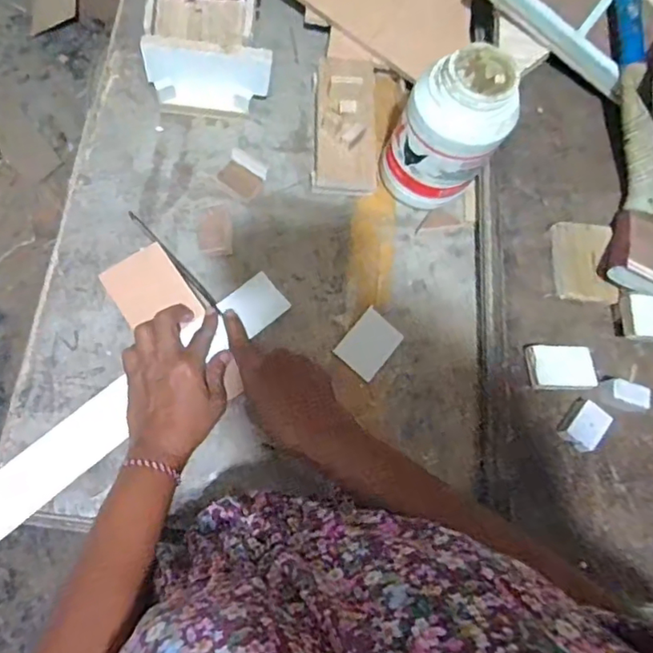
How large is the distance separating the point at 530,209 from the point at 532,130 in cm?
9.9

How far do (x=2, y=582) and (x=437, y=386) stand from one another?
112.8 cm

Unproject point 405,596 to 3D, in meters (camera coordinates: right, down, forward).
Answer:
(0.035, 0.129, 0.281)

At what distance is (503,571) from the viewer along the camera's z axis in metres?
0.295

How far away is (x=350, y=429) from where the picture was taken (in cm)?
42.1

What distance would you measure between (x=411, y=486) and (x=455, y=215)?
329 millimetres

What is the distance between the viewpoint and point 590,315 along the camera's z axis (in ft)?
1.848

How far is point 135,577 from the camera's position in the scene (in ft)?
1.179

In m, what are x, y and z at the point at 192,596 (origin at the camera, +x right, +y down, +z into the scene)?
(-0.072, 0.140, 0.290)

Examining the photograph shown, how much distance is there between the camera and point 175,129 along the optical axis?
2.010 ft

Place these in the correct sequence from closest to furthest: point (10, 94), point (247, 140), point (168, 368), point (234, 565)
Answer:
point (234, 565) < point (168, 368) < point (247, 140) < point (10, 94)

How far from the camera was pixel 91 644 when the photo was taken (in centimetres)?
32.3

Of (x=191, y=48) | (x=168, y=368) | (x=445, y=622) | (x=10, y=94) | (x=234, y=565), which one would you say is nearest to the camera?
(x=445, y=622)

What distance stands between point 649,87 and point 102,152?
0.557 meters

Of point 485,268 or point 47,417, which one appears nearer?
point 47,417

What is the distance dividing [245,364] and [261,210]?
0.722 ft

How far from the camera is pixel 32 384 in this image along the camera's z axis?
49.7 cm

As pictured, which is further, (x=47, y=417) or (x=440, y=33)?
(x=440, y=33)

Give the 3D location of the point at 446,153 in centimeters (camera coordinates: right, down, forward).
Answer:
(10.7, -16.1, 53.4)

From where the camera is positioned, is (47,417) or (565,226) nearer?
(47,417)

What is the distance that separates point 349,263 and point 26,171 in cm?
126.3

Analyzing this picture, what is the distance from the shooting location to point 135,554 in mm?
368

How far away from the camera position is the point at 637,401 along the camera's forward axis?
52.7cm
